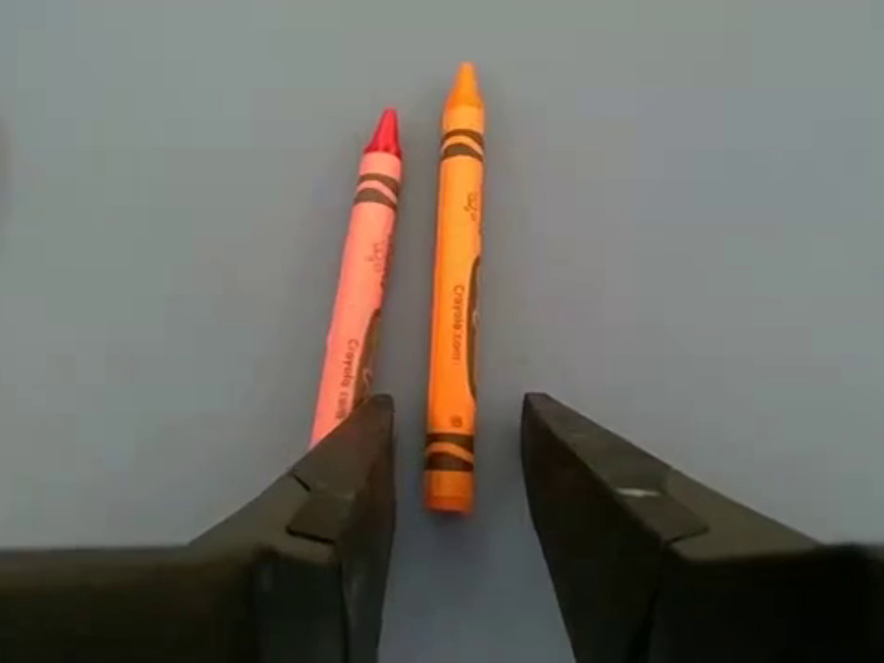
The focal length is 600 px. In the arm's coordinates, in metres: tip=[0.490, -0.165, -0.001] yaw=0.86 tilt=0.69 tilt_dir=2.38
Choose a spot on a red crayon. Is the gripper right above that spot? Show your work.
Red crayon: at (360, 277)
Where the gripper would land: (454, 433)
Gap right in the image ≈ -0.017 m
Gap up in the image ≈ 0.025 m
Image right, in the arm's axes = (cos(yaw), sin(yaw)) = (cos(0.86), sin(0.86)) = (0.652, 0.758)
Image up, in the arm's axes = (-sin(yaw), cos(yaw)) = (-0.758, 0.652)
Move = gap right × image right + gap up × image up = -0.017 × (0.652, 0.758) + 0.025 × (-0.758, 0.652) = (-0.030, 0.003) m
Target = tip + move = (0.490, -0.165) + (-0.030, 0.003) = (0.460, -0.162) m
Distance to move = √((-0.030)² + 0.003²) = 0.030 m
Lined up (within 0.02 m)? 0.030 ≥ 0.02, so no
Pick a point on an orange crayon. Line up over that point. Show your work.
Orange crayon: at (453, 277)
Where the gripper would land: (454, 433)
Gap right in the image ≈ 0.000 m
Gap up in the image ≈ 0.026 m
Image right, in the arm's axes = (cos(yaw), sin(yaw)) = (cos(0.86), sin(0.86)) = (0.652, 0.758)
Image up, in the arm's axes = (-sin(yaw), cos(yaw)) = (-0.758, 0.652)
Move = gap right × image right + gap up × image up = 0.000 × (0.652, 0.758) + 0.026 × (-0.758, 0.652) = (-0.020, 0.017) m
Target = tip + move = (0.490, -0.165) + (-0.020, 0.017) = (0.470, -0.148) m
Distance to move = √((-0.020)² + 0.017²) = 0.026 m
Already lined up (within 0.02 m)? 0.026 ≥ 0.02, so no
